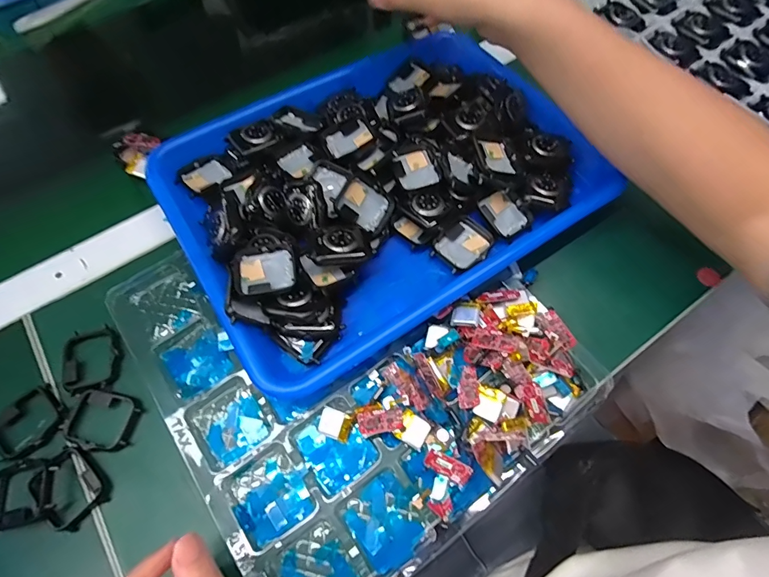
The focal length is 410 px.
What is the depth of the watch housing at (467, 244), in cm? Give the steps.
Opposite edges: (447, 262), (483, 226)
True size ≈ 3.9 cm
Size in the image = √((483 - 447)² + (262 - 226)²) = 51 px
Depth = focal length × true size / size in the image = 410 × 3.9 / 51 = 31.4 cm
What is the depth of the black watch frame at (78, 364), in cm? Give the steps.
Opposite edges: (105, 325), (104, 388)
True size ≈ 4.5 cm
Size in the image = √((105 - 104)² + (388 - 325)²) = 63 px
Depth = focal length × true size / size in the image = 410 × 4.5 / 63 = 29.3 cm
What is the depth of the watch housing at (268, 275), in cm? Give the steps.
Opposite edges: (231, 271), (297, 271)
True size ≈ 4.6 cm
Size in the image = 297 - 231 = 66 px
Depth = focal length × true size / size in the image = 410 × 4.6 / 66 = 28.6 cm
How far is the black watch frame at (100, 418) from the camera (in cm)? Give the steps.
Opposite edges: (64, 420), (139, 420)
True size ≈ 5.1 cm
Size in the image = 139 - 64 = 75 px
Depth = focal length × true size / size in the image = 410 × 5.1 / 75 = 27.9 cm
